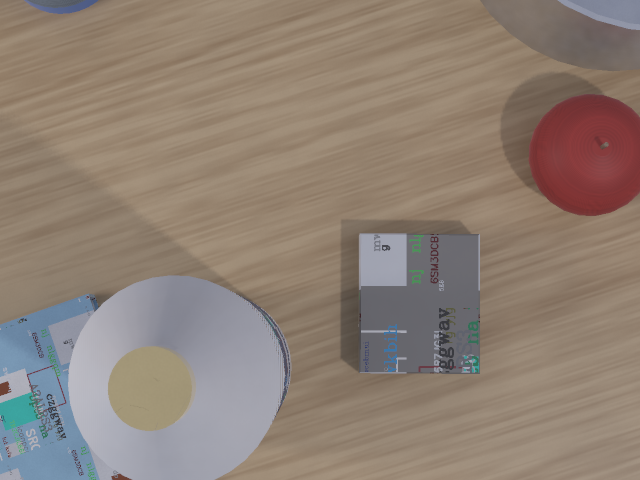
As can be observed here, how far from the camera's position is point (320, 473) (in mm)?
776

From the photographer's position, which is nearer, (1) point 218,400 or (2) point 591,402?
(1) point 218,400

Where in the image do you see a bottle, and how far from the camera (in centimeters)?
[177,379], 47.1 centimeters

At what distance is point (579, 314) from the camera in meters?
0.783

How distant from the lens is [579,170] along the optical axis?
0.728 meters

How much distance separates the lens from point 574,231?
0.787 metres

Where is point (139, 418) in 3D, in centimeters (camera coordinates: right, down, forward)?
(-6.4, 6.3, 47.0)

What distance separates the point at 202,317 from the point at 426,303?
0.258 meters

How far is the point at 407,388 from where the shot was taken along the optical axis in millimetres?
780

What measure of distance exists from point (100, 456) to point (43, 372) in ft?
0.739

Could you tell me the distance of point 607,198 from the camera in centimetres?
73.5

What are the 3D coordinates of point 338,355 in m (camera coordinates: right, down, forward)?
(0.011, 0.068, 0.781)

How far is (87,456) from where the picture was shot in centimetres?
75.6

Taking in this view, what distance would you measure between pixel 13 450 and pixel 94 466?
4.7 centimetres

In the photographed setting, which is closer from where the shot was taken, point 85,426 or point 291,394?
point 85,426

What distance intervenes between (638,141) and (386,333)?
0.177 metres

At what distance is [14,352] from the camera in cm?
76.0
